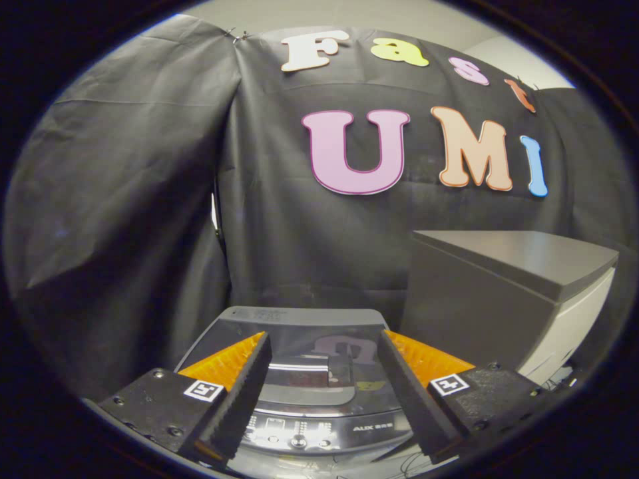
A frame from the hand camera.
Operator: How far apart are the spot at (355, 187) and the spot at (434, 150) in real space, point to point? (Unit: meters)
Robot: 0.241 m
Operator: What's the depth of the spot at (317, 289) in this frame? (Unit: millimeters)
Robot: 485 mm
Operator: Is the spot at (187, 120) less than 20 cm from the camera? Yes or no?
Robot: No
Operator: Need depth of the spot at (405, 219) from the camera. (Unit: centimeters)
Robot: 46.3 cm
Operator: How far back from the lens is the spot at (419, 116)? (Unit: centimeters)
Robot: 43.9 cm
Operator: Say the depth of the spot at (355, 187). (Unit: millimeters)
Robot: 463 mm
